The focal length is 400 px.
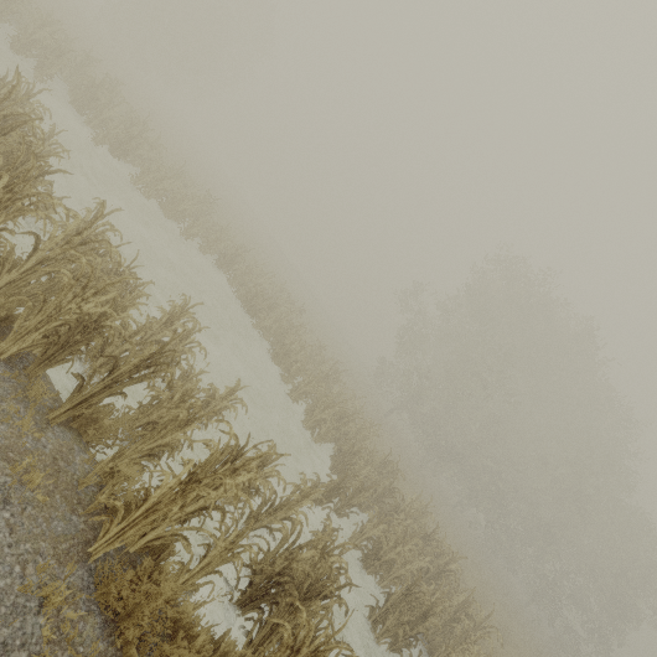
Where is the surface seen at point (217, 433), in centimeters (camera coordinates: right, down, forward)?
(-279, 261, 1012)

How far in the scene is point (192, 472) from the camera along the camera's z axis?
4242 mm

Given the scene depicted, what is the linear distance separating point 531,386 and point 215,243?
25.4 meters

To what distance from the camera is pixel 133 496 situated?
4848 millimetres

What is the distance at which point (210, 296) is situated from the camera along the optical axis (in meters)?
17.1

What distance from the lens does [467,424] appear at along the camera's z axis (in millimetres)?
31559

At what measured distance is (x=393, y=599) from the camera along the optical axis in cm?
937

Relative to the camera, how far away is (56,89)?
15.6 meters

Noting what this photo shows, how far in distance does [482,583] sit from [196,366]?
2148 centimetres

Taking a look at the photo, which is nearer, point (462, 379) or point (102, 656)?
point (102, 656)

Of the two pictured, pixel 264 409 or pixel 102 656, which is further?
pixel 264 409

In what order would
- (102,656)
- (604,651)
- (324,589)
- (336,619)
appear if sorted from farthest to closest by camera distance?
1. (604,651)
2. (336,619)
3. (324,589)
4. (102,656)

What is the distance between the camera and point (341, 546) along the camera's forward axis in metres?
7.29

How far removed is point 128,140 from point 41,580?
1624 cm

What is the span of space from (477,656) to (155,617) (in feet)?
28.9

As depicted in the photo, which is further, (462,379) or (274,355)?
(462,379)

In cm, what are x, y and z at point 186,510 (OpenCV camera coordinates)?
(-169, 216, 485)

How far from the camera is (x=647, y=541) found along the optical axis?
95.2 feet

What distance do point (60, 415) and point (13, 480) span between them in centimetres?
99

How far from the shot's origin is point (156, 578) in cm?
417

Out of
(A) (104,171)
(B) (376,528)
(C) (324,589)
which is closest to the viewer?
(C) (324,589)
